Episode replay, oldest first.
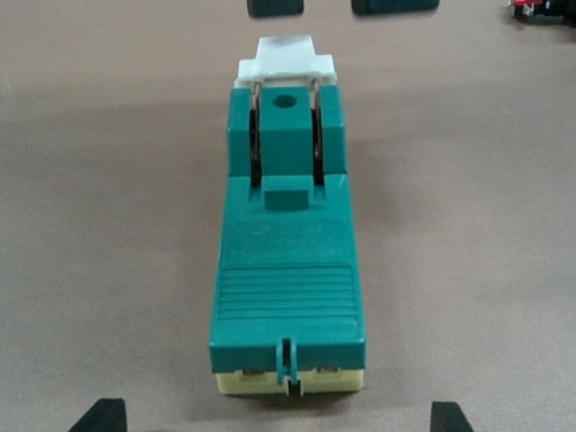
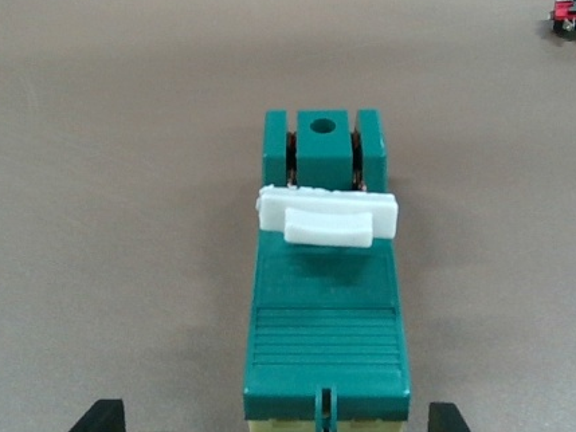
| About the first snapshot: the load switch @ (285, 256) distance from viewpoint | 15.9 centimeters |
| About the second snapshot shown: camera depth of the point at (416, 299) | 18.1 centimeters |
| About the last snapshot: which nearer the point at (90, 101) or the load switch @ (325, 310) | the load switch @ (325, 310) |
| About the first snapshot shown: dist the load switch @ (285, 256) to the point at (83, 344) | 7.5 centimeters |
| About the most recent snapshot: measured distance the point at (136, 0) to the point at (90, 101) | 13.1 centimeters |
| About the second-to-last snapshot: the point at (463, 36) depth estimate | 32.0 centimeters |
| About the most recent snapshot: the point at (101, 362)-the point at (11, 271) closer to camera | the point at (101, 362) |
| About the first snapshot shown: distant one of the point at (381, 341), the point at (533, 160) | the point at (533, 160) |
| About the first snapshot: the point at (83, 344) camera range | 17.4 centimeters |
